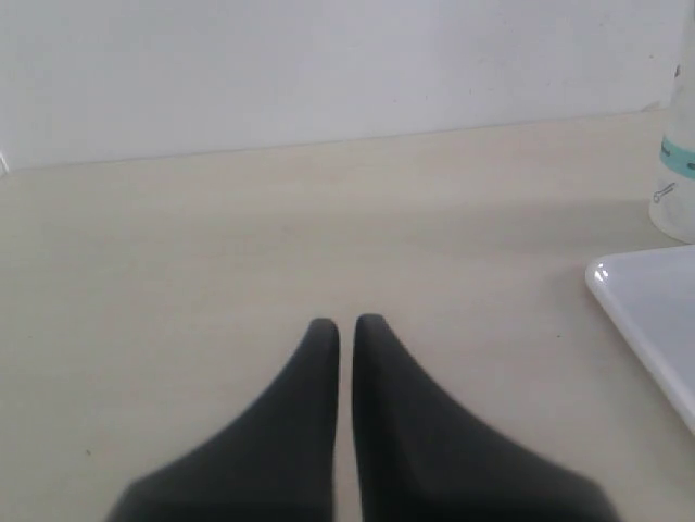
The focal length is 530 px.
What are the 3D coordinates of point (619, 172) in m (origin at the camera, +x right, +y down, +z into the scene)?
(0.275, -0.065, 0.541)

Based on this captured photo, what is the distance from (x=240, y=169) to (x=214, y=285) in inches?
9.03

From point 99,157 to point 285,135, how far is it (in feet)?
0.787

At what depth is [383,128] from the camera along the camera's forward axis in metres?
0.676

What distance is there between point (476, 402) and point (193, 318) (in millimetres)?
221

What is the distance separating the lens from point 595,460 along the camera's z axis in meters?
0.284

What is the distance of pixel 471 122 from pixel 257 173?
0.275m

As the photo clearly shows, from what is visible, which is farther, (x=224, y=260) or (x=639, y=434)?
(x=224, y=260)

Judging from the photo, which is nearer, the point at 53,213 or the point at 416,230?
the point at 416,230

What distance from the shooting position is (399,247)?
469mm

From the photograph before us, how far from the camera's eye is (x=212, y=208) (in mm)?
568

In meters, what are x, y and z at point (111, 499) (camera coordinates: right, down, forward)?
(-0.128, 0.144, 0.296)

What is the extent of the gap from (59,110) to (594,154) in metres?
0.622

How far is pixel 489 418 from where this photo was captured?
312 mm

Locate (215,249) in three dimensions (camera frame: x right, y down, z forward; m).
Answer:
(-0.121, 0.012, 0.497)

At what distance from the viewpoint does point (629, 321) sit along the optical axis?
35.3 cm

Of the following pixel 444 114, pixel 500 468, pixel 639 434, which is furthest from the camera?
pixel 444 114

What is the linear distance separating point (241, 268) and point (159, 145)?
11.72 inches

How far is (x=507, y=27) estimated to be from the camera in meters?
0.612

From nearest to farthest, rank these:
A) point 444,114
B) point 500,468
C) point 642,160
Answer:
point 500,468
point 642,160
point 444,114

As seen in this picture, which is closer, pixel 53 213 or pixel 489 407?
pixel 489 407

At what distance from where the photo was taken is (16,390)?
37.2 cm

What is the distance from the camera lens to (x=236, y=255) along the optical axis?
48.7cm
